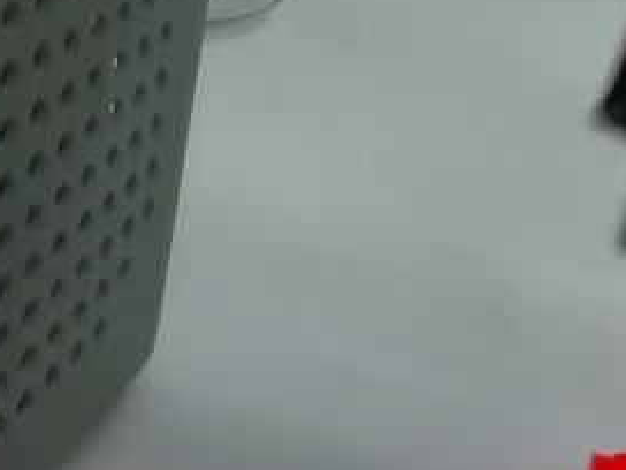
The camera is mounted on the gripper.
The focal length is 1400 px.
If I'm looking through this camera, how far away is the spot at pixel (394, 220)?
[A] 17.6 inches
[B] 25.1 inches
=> A
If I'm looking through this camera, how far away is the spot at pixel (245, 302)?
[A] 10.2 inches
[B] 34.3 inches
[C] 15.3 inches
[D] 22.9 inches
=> C
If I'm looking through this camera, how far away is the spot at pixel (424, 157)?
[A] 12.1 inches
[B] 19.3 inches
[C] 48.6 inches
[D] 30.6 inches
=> B
